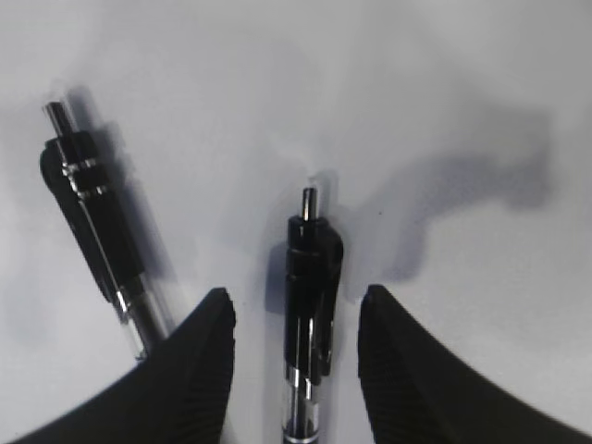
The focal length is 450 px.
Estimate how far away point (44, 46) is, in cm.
12.4
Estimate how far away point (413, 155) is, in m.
0.126
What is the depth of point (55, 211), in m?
0.134
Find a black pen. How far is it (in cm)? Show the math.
Pixel: (315, 245)
Endpoints: (286, 315), (333, 316)
Apparent size = √((333 - 286)² + (316 - 315)²) = 47 px
Physical size ≈ 1.4 cm
Depth = focal length · physical size / apparent size = 450 · 1.4 / 47 = 13.4 cm
